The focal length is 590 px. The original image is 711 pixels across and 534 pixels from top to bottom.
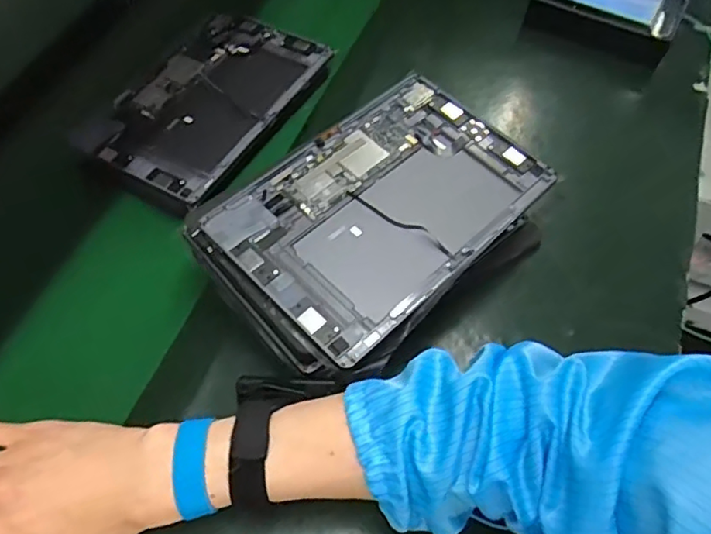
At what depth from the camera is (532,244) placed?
21.38 inches

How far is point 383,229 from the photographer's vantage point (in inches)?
18.33

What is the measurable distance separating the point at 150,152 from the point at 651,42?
22.39 inches

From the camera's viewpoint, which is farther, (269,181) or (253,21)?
(253,21)

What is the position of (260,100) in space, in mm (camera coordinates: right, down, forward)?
(-99, -174, 612)

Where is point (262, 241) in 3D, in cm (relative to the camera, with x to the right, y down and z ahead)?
(-7.1, -2.0, 44.7)

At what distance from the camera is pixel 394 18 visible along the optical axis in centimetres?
72.0

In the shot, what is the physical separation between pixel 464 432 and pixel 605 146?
0.522 m

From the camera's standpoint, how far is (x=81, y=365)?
19.45 inches

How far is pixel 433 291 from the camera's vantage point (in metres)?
0.438

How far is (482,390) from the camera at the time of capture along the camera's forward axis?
1.042 feet

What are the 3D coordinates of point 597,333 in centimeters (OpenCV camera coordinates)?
(19.6, 5.4, 47.6)

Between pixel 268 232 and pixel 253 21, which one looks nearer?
pixel 268 232

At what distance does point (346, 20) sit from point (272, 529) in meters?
0.631

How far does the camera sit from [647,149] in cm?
67.2

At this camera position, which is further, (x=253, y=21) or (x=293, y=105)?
(x=253, y=21)

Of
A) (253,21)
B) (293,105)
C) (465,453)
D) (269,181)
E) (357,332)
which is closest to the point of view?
(465,453)

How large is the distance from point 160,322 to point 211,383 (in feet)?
0.301

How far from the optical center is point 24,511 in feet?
1.105

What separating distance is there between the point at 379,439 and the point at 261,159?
13.60 inches

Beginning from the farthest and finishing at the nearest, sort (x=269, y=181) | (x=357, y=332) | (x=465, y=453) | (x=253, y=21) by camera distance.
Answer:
(x=253, y=21)
(x=269, y=181)
(x=357, y=332)
(x=465, y=453)

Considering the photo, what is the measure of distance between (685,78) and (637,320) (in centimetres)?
36.3

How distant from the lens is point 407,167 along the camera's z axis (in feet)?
1.650
